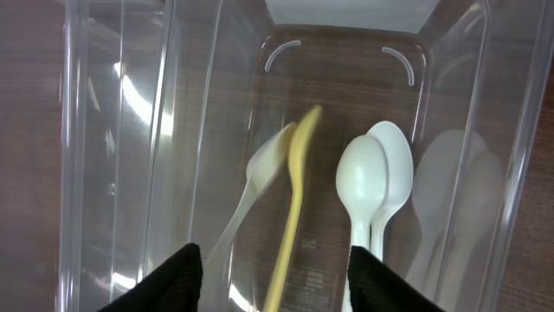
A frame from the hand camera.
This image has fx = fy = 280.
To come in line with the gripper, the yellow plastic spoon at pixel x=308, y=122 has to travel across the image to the left.
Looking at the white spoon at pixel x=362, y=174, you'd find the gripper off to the left in this shot.
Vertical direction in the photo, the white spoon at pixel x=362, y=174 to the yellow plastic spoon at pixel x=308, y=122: up.
